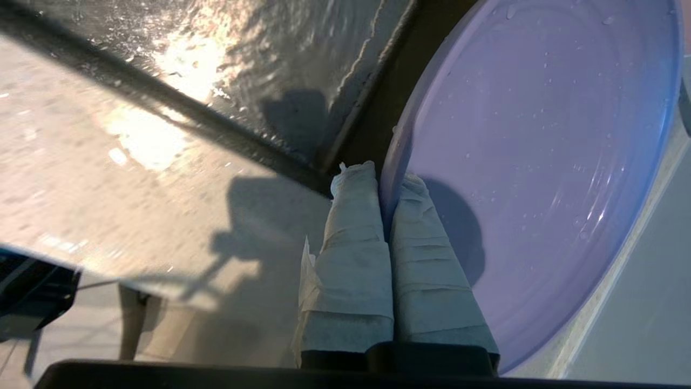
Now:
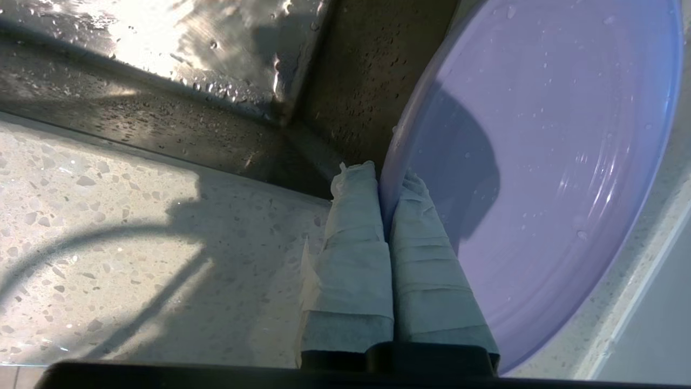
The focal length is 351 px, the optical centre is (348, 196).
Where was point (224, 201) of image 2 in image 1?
[312, 207]
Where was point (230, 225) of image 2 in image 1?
[313, 224]
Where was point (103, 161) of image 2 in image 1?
[250, 169]
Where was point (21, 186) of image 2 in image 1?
[204, 176]
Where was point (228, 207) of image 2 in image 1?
[314, 211]
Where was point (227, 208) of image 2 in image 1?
[313, 212]
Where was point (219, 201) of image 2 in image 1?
[310, 207]
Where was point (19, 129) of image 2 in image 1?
[213, 143]
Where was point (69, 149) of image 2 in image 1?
[235, 159]
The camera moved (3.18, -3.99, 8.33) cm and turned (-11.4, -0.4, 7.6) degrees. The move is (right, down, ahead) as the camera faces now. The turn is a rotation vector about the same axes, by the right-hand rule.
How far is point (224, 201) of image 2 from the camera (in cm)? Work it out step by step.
In image 1: (312, 207)
Lens distortion: small
With the camera's turn undone = (312, 207) rotated by (11.4, 0.4, -7.6) degrees = (311, 141)
Shift in x = 311 − 224 = 87 px
Pixels from centre = 311 − 348 = -37 px
Depth = (focal length × move right − pixels from centre × move ahead) / shift = (351 × 3.18 − (-37) × 8.33) / 87 = (1116.18 − (-308.21)) / 87 = 1424.39 / 87 = 16.4 cm
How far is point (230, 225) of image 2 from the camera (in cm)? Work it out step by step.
In image 1: (313, 224)
Lens distortion: small
With the camera's turn undone = (313, 224) rotated by (11.4, 0.4, -7.6) degrees = (315, 158)
Shift in x = 315 − 230 = 85 px
Pixels from centre = 315 − 348 = -33 px
Depth = (focal length × move right − pixels from centre × move ahead) / shift = (351 × 3.18 − (-33) × 8.33) / 85 = (1116.18 − (-274.89)) / 85 = 1391.07 / 85 = 16.4 cm
